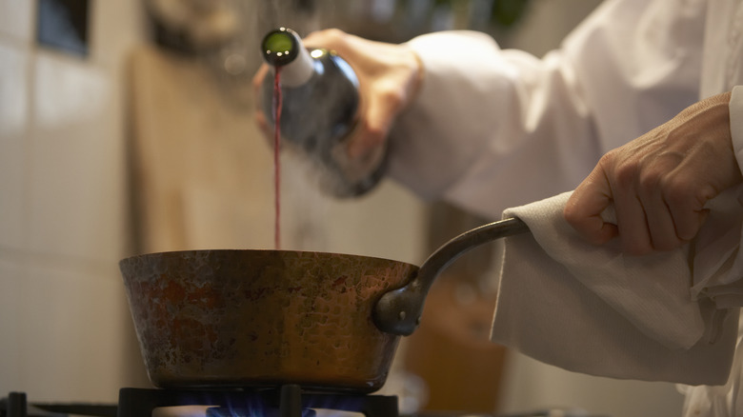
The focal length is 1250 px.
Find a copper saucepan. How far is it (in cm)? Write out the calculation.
Pixel: (282, 313)
Edge pixels: (136, 327), (525, 230)
Size in pixels = √((525 − 136)² + (327 − 230)²) = 401 px
Physical size ≈ 24.6 cm
Distance from the camera = focal length × physical size / size in pixels = 1250 × 24.6 / 401 = 76.7 cm
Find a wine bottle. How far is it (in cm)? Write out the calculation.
Pixel: (318, 111)
Edge pixels: (278, 29), (358, 193)
Size in pixels = √((358 − 278)² + (193 − 29)²) = 182 px
Physical size ≈ 14.6 cm
Distance from the camera = focal length × physical size / size in pixels = 1250 × 14.6 / 182 = 100.3 cm
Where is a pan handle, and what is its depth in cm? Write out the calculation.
Pixel: (415, 290)
Edge pixels: (377, 327), (516, 218)
Size in pixels = √((516 − 377)² + (327 − 218)²) = 177 px
Physical size ≈ 11.0 cm
Distance from the camera = focal length × physical size / size in pixels = 1250 × 11.0 / 177 = 77.7 cm
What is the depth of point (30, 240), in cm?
121.7
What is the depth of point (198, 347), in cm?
76.8
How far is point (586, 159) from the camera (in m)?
1.237
